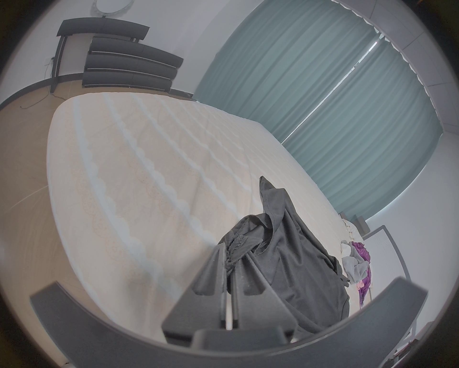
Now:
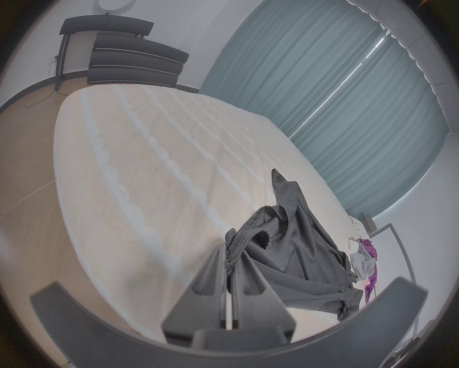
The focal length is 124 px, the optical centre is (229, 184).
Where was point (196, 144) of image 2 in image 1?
[182, 154]
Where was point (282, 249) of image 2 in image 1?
[266, 257]
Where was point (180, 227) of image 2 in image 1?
[163, 237]
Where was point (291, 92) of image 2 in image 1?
[284, 98]
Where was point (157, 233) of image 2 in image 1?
[141, 243]
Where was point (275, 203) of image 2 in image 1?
[261, 211]
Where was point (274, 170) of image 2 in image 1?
[262, 178]
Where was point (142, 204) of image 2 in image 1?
[128, 215]
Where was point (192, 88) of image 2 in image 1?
[185, 93]
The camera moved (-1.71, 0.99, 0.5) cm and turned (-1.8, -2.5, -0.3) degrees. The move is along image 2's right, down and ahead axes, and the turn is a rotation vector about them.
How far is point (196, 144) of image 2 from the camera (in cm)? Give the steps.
Same point in image 1: (182, 154)
Lens distortion: small
Corrected for the turn = (182, 154) rotated by (1.8, 2.5, 0.3) degrees = (188, 150)
Shift in x = 188 − 196 = -8 px, too small to triangulate
Depth ≈ 22.5 cm
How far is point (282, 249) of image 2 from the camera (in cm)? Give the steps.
Same point in image 1: (266, 257)
Lens distortion: too large to triangulate
Depth ≈ 17.4 cm
